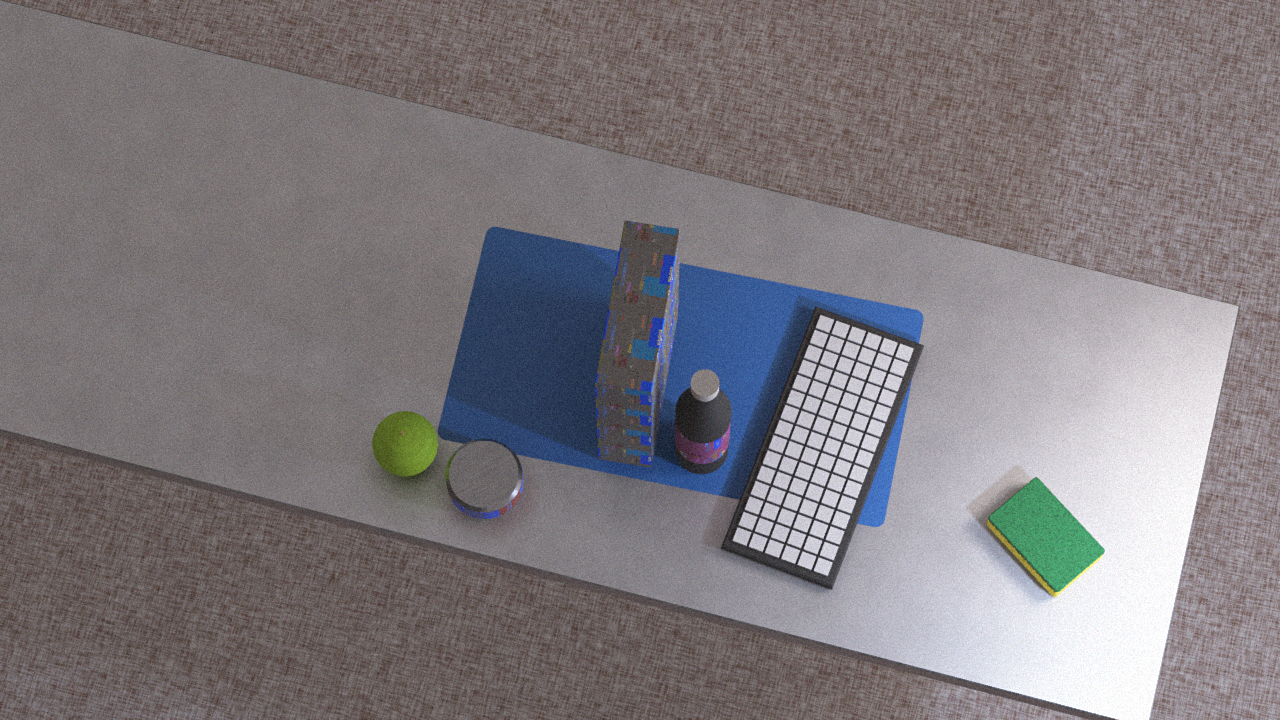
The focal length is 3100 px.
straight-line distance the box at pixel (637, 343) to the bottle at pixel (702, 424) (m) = 0.14
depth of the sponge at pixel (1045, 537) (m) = 3.39
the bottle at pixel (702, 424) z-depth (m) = 3.30
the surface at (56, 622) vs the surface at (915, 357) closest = surface at (915, 357)
